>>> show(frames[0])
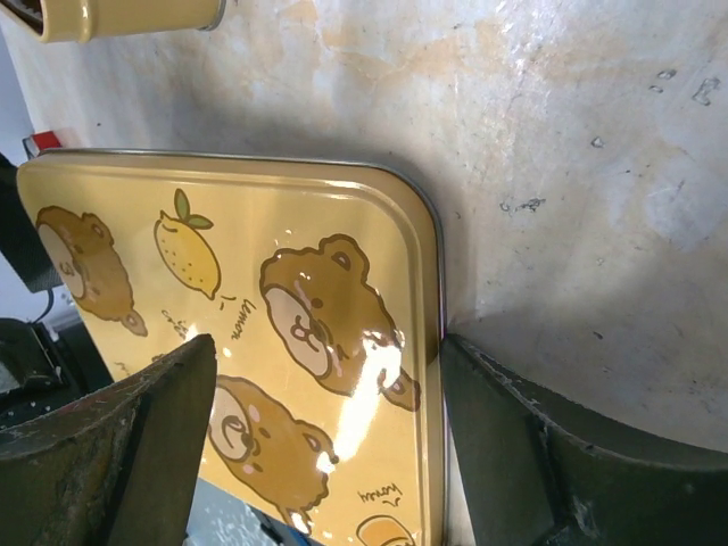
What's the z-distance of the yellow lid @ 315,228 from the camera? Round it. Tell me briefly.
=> Depth: 5 inches.
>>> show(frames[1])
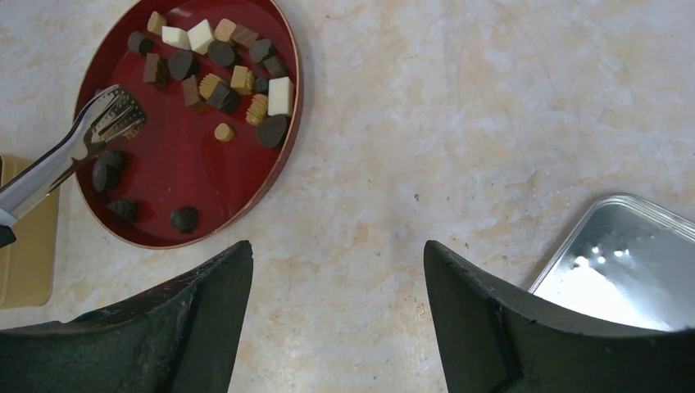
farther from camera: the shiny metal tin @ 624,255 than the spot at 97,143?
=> no
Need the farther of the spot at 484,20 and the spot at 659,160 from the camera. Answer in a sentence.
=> It's the spot at 484,20.
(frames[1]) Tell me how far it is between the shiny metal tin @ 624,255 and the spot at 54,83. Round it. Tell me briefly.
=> About 27 inches.
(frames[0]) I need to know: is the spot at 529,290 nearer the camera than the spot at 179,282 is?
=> yes
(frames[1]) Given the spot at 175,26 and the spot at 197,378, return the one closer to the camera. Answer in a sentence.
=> The closer one is the spot at 197,378.
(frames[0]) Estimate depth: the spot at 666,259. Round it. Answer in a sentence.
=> I'd estimate 4 inches.
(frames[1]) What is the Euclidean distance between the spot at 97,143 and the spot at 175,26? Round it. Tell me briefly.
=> Looks like 8 inches.
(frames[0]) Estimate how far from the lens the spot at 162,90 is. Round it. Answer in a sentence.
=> Its depth is about 9 inches.
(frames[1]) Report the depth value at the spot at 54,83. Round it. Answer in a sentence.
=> It's roughly 19 inches from the lens.
